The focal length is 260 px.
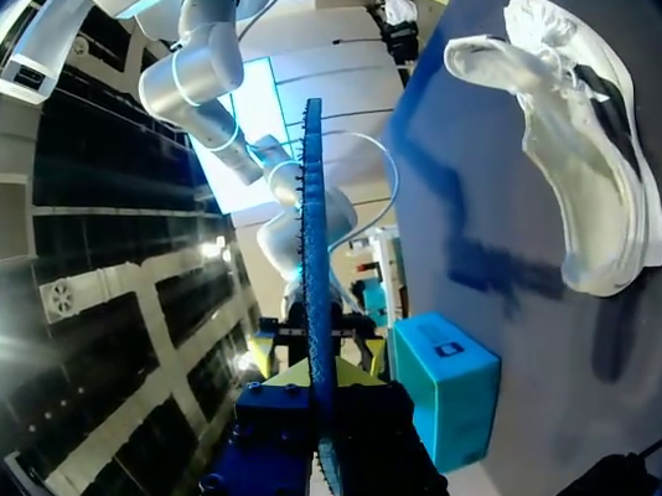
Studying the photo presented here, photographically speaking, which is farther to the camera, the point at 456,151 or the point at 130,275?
the point at 130,275

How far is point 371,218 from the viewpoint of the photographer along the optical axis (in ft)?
7.684

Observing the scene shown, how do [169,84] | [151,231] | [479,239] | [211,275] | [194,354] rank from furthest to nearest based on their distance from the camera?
[211,275], [194,354], [151,231], [479,239], [169,84]

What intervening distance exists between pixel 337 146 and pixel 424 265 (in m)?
1.661

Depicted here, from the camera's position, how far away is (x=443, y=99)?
439 millimetres

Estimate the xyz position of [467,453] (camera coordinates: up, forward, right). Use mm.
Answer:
(-453, 390, 312)

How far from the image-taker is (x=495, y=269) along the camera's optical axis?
39.9cm

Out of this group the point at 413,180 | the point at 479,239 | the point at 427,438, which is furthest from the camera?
the point at 413,180

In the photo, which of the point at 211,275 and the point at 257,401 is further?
the point at 211,275

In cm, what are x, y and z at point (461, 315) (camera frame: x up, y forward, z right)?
(-15.9, 55.9, 31.5)

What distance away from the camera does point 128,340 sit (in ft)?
8.916

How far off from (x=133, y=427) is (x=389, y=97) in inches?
198.36

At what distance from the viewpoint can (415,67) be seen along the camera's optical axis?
495 mm

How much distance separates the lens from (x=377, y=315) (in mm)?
1940

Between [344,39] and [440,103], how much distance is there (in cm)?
229.1

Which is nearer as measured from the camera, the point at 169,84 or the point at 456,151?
the point at 169,84

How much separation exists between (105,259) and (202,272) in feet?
6.868

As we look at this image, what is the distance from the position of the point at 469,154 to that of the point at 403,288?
175.1 centimetres

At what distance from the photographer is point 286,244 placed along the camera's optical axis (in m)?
0.454

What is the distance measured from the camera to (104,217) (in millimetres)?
2690

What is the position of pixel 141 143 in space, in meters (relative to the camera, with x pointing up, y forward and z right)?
(1.881, 3.449, -3.287)

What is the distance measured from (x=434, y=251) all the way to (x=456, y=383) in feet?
1.267

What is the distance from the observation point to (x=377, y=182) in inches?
89.19
